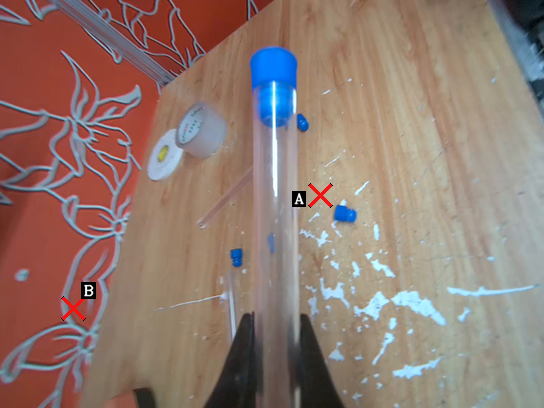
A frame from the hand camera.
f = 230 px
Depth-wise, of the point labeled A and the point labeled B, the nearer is the point labeled A.
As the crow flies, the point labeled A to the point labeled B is 565 mm.
